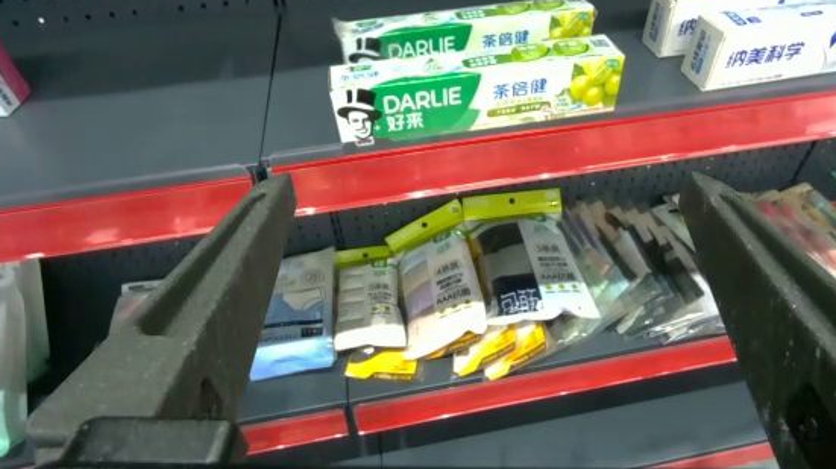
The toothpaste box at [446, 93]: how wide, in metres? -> 0.059 metres
